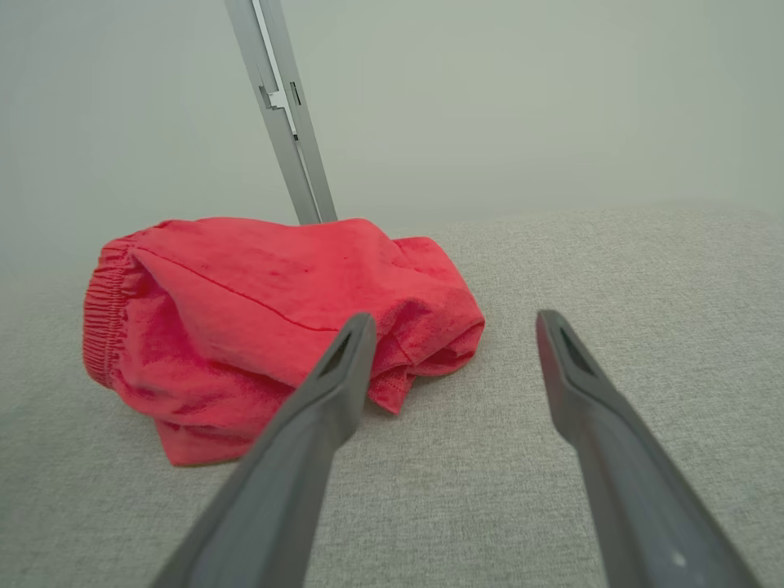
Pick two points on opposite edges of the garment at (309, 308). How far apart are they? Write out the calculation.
Physical span ≈ 21.6 cm
Endpoints: (87, 371), (456, 268)
Span in the image = sqrt((456 - 87)^2 + (371 - 268)^2) = 383 px
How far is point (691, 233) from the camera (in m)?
0.373
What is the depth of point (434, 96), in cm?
66.3
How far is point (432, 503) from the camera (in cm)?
18.3
